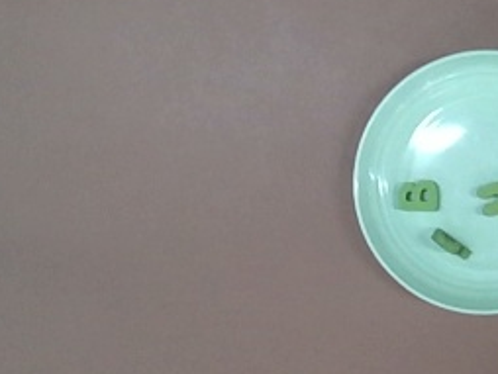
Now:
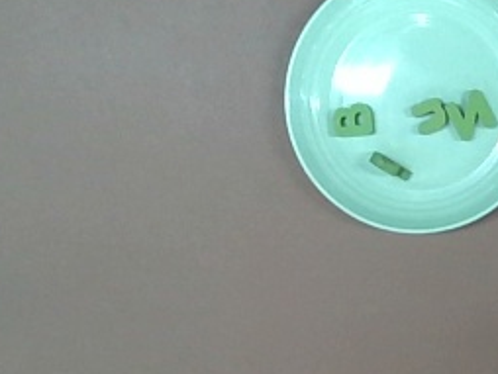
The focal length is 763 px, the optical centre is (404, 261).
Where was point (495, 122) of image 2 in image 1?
out of view
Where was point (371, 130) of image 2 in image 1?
[435, 206]
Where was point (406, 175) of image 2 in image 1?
[466, 254]
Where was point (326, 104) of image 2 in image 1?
[393, 178]
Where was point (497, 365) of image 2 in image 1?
out of view
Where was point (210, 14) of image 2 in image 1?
[291, 82]
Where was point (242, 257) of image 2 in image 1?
[297, 317]
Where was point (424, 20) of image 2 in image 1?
out of view
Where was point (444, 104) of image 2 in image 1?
out of view
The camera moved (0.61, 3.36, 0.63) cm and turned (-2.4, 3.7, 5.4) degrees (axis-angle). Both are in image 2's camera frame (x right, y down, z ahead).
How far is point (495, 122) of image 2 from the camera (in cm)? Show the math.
Same point in image 1: out of view, so can't triangulate
Estimated depth ≈ 58.6 cm
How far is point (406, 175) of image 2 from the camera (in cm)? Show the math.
Same point in image 1: (466, 254)
Lens distortion: small
With the camera's turn undone = (466, 254) rotated by (2.4, -3.7, -5.4) degrees = (414, 219)
Shift in y = 219 - 175 = 44 px
Pixels from centre = 219 - 261 = -42 px
Depth = (focal length · move down - pixels from centre · move ahead) / shift = (763 · 3.36 - (-42) · 0.63) / 44 = (2563.68 - (-26.46)) / 44 = 2590.14 / 44 = 58.9 cm
